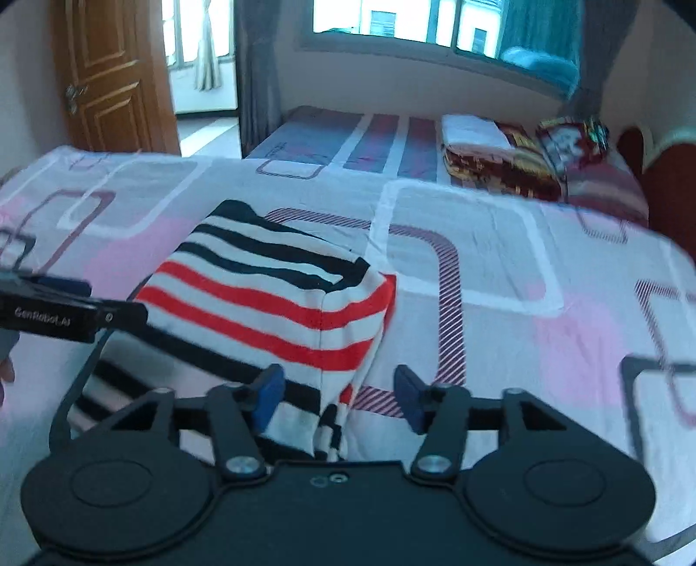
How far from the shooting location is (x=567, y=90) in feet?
4.300

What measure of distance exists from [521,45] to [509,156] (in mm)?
1884

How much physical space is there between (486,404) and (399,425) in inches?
6.22

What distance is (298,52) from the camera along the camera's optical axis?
4.852 feet

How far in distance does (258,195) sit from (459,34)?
1.764 m

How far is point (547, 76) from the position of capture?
1349mm

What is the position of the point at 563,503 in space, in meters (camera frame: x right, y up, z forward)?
(0.040, -0.037, 0.040)

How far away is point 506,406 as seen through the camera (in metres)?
0.080

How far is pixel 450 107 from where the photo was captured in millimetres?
1571

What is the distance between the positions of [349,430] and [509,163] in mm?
1247

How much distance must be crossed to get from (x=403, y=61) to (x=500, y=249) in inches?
64.85

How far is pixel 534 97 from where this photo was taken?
138.3 centimetres

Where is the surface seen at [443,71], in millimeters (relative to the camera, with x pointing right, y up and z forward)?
(562, 1270, 1437)

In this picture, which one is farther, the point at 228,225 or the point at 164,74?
the point at 164,74

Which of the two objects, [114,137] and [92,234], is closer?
[92,234]

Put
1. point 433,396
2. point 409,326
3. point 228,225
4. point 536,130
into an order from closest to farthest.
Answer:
point 433,396
point 409,326
point 228,225
point 536,130

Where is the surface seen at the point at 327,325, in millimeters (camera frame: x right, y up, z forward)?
(-14, -22, 267)

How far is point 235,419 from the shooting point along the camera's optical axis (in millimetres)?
77

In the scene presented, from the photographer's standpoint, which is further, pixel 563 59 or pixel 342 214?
pixel 563 59

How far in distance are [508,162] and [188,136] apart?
2.968 m

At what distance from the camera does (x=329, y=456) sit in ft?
0.652

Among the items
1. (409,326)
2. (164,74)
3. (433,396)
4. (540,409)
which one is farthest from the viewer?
(164,74)

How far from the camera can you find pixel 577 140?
42.58 inches
